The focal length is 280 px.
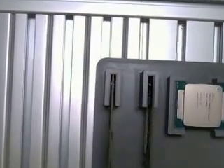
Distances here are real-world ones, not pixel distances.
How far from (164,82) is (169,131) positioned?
0.050 m

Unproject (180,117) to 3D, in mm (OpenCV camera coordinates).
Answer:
(68, 34, 272)

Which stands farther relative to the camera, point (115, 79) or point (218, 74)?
point (218, 74)

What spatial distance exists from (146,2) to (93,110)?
0.427 feet

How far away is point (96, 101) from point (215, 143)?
13.0 cm

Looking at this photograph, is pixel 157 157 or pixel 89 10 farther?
pixel 89 10

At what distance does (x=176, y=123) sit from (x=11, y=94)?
0.566 ft

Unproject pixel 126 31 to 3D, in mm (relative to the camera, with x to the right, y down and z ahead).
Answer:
(15, -55, 300)

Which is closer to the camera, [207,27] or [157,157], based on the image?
[157,157]

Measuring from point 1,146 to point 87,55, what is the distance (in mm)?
132

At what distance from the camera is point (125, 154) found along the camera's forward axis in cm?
27.7

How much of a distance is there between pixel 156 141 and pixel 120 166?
0.146 feet

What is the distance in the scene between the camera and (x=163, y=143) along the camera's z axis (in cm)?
28.0

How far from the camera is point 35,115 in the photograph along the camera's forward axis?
0.936 ft

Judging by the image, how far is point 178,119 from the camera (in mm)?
273

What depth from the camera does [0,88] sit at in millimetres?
287

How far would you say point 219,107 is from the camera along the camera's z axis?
27.4cm

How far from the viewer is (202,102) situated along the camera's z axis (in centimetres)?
27.3

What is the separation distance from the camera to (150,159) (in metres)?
0.276

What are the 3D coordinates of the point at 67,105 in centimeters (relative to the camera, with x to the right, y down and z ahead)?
(-4.7, 2.3, 28.9)

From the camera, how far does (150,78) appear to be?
26.9 cm
